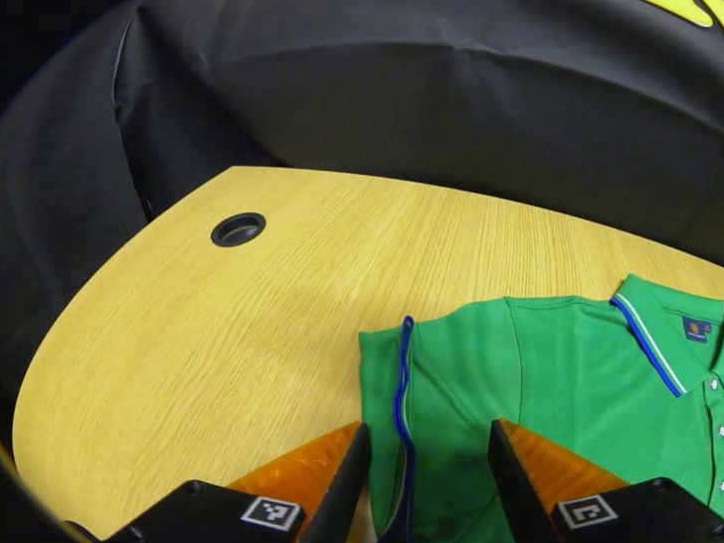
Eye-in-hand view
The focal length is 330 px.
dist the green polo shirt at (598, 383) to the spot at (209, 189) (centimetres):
44
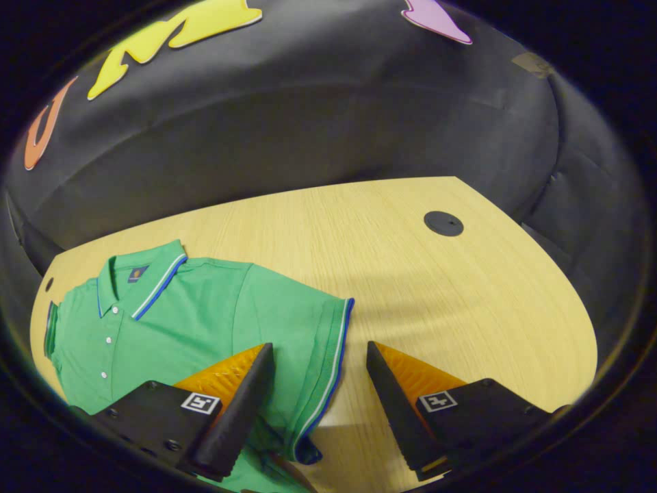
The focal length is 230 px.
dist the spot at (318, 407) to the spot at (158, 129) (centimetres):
42
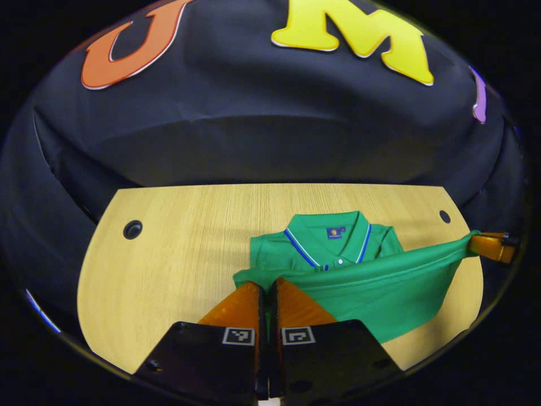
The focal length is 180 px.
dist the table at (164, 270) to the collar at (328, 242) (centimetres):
31
